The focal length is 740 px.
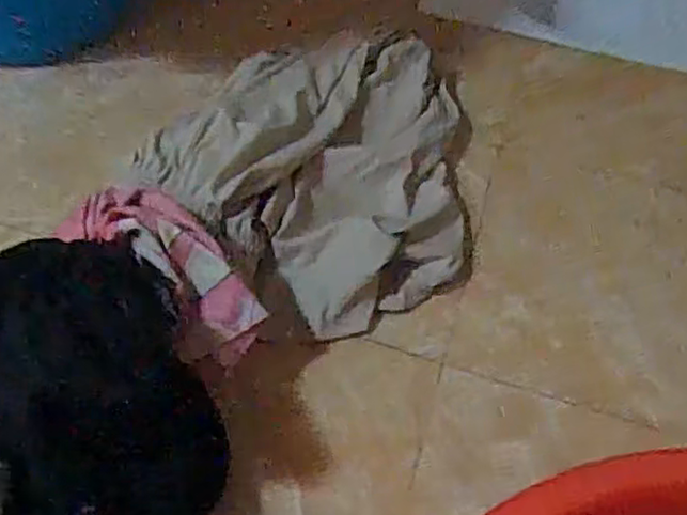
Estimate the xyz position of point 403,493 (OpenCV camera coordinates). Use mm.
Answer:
(49, 194, 614)

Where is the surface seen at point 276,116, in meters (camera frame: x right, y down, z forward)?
(-0.072, -0.150, 0.791)

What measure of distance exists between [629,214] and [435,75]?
27.8 centimetres

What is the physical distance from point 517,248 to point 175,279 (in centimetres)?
36.1

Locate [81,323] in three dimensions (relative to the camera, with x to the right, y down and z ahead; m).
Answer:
(-0.205, 0.052, 0.580)

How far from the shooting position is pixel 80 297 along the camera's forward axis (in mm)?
585

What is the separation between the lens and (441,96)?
87.9 centimetres

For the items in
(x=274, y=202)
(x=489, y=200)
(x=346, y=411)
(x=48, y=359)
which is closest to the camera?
(x=48, y=359)

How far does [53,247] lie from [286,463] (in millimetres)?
261

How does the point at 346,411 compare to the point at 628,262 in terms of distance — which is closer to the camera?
the point at 346,411

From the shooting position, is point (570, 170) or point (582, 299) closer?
point (582, 299)

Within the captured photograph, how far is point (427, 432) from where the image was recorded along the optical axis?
2.135ft

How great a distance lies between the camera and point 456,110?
875 millimetres

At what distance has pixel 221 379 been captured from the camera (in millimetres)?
619

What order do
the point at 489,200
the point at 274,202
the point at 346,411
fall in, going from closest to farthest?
the point at 346,411
the point at 274,202
the point at 489,200

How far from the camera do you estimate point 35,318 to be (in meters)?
0.569

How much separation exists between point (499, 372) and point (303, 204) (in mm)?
251

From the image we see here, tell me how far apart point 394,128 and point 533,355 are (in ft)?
0.941

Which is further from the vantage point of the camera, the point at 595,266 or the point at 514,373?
the point at 595,266

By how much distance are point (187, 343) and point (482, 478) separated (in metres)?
0.269

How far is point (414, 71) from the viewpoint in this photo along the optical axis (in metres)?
0.871

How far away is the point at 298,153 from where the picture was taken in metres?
0.757

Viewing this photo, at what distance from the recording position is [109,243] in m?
0.611
